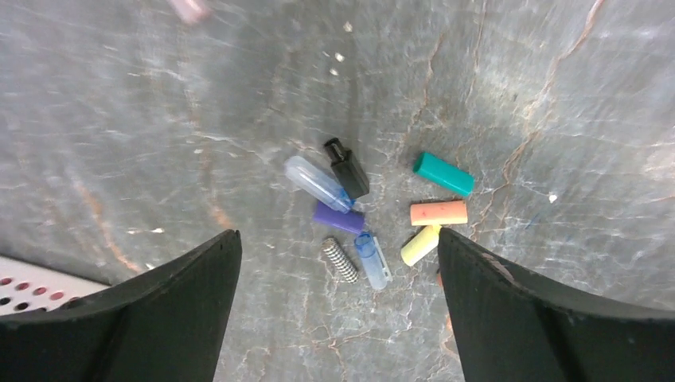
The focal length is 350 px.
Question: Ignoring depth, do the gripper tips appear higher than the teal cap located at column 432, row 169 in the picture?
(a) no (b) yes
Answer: a

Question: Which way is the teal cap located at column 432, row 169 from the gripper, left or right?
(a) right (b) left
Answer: a

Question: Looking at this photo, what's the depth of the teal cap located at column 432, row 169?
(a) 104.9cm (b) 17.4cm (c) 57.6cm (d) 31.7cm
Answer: b

